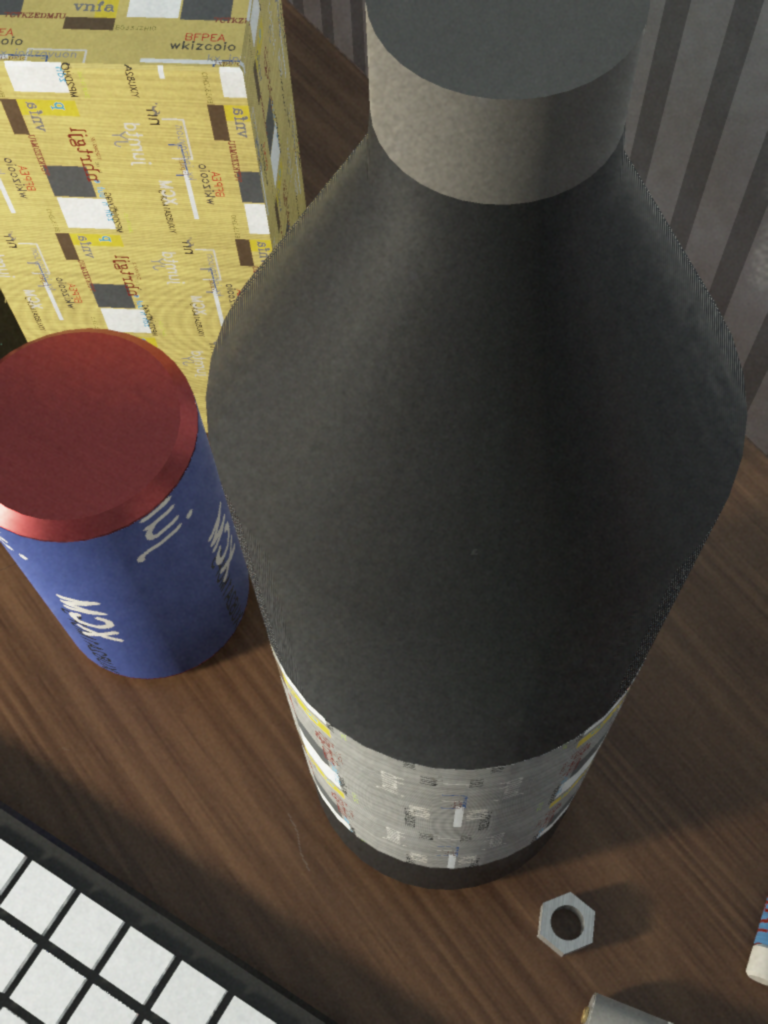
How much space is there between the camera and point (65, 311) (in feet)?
1.302

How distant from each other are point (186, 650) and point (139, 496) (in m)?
0.100

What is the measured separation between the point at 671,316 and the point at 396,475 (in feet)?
0.142

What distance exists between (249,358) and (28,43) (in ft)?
0.550

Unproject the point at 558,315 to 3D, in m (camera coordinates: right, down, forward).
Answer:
(0.022, -0.024, 0.151)

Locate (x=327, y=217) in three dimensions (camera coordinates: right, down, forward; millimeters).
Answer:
(-7, -39, 162)

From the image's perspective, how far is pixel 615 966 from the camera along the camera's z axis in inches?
14.91

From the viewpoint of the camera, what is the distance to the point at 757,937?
1.231 feet

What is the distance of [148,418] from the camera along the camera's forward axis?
32.7cm

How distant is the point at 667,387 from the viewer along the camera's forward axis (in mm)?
168

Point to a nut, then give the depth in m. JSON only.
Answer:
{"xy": [583, 916], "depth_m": 0.377}

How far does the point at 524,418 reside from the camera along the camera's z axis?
0.519 ft

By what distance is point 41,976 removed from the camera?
36.5cm

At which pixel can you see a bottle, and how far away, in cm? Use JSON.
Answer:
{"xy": [473, 433], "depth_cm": 15.9}

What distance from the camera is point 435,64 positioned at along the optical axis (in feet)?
0.410

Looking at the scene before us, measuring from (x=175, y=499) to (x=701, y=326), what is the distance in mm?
183

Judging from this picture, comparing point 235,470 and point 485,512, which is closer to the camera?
point 485,512

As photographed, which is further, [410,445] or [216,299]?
[216,299]

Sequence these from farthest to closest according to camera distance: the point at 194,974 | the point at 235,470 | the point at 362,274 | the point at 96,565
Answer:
the point at 194,974 → the point at 96,565 → the point at 235,470 → the point at 362,274
